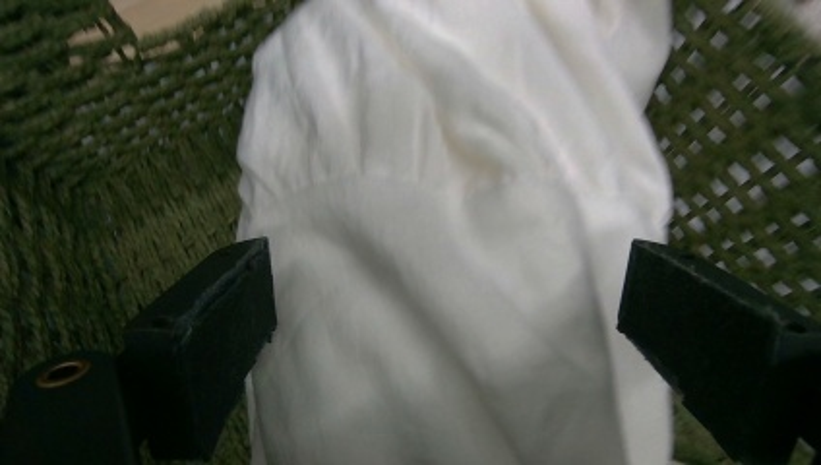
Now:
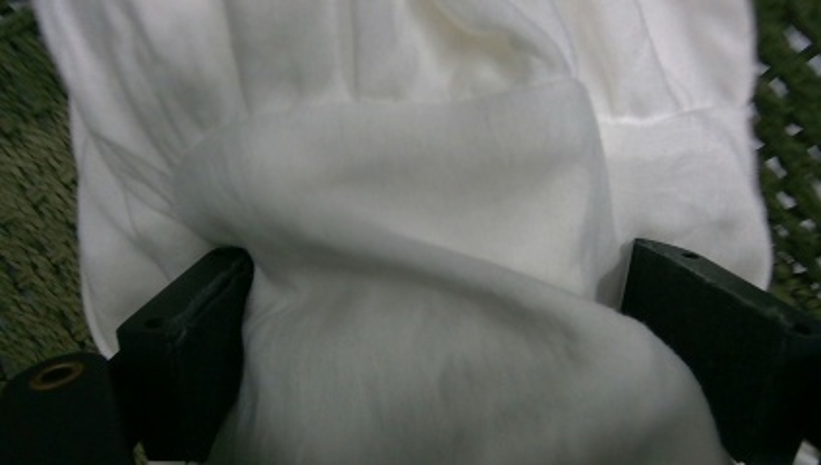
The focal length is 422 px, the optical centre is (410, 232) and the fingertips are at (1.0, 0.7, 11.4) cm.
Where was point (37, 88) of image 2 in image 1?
[219, 158]
